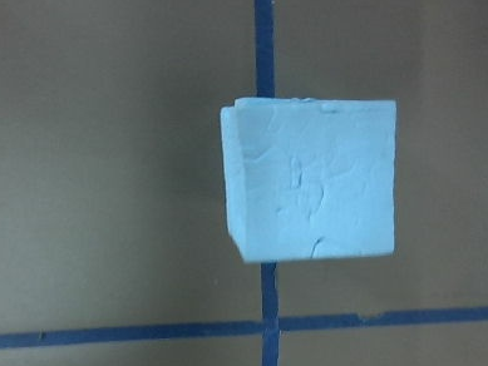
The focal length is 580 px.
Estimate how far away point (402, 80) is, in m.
0.32
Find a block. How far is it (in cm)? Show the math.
Position in the image: (309, 163)
Edge pixels: (308, 99), (308, 258)
Size in pixels = 258 - 99 = 159 px
True size: about 5.9 cm
Depth = focal length * true size / size in pixels = 580 * 5.9 / 159 = 21.5 cm
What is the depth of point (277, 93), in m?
0.32
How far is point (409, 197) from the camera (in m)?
0.34
